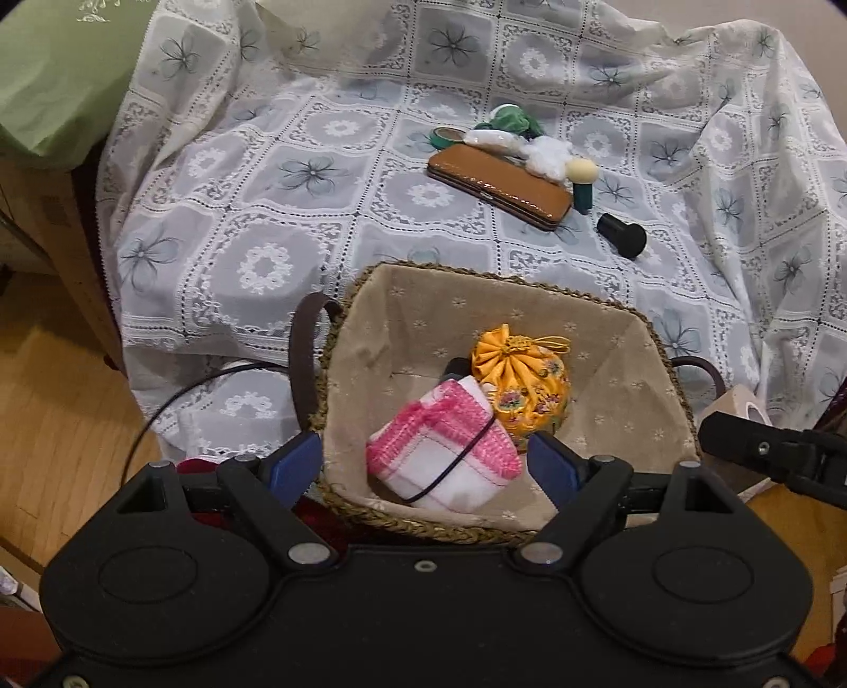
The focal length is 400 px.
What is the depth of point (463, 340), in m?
0.30
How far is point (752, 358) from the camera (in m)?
0.32
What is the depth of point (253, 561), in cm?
5.4
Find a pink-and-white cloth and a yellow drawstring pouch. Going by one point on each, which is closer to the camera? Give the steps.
Pink-and-white cloth: pixel (445, 450), depth ≈ 21.5 cm
Yellow drawstring pouch: pixel (524, 381), depth ≈ 26.7 cm
Comparison: 21.5 < 26.7
Closer: pink-and-white cloth
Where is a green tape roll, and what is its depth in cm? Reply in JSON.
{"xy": [448, 138], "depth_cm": 42.5}
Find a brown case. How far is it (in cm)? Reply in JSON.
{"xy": [501, 186], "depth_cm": 36.7}
